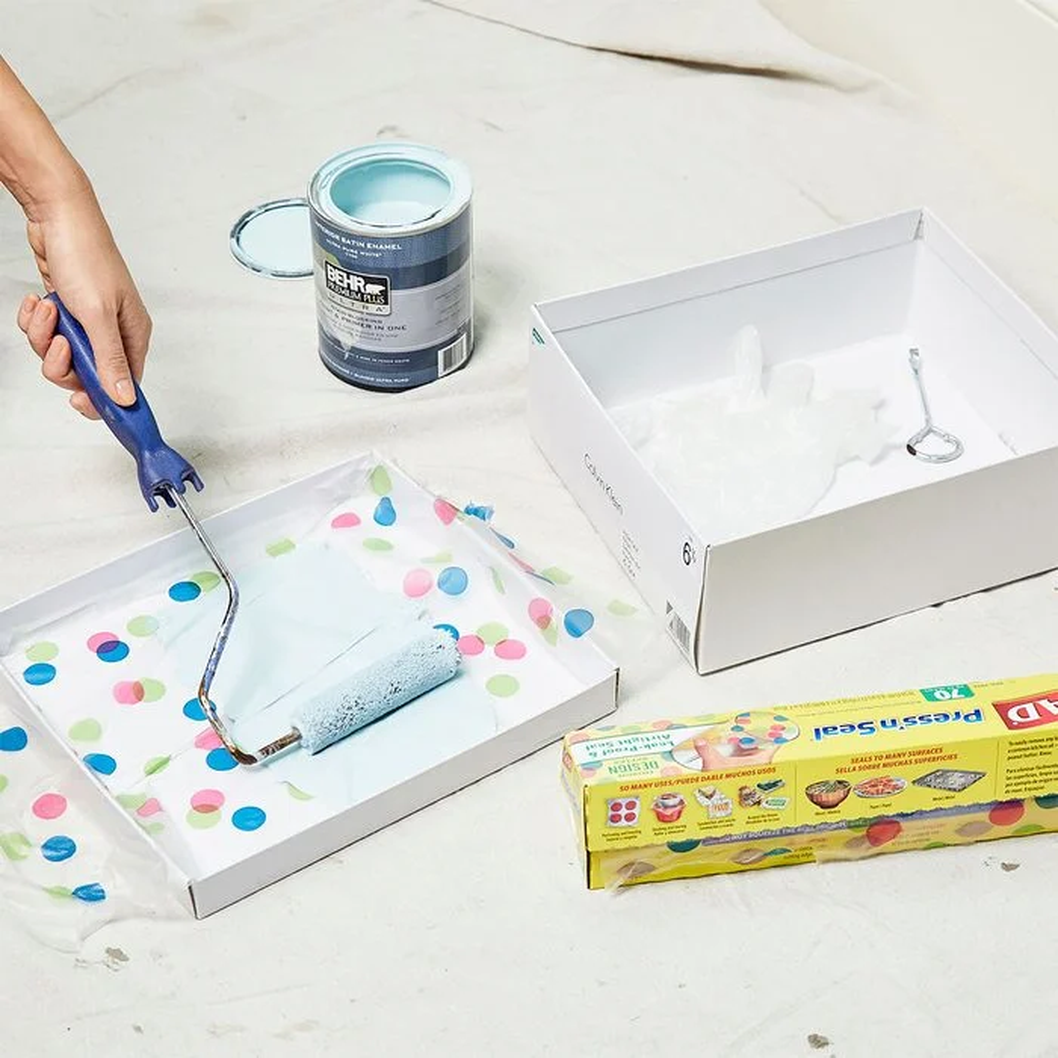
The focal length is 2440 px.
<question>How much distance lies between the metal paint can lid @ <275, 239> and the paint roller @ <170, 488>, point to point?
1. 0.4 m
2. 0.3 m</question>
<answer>1</answer>
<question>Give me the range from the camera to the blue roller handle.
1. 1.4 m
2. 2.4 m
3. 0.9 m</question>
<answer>1</answer>
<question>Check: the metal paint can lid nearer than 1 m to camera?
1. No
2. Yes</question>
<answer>1</answer>
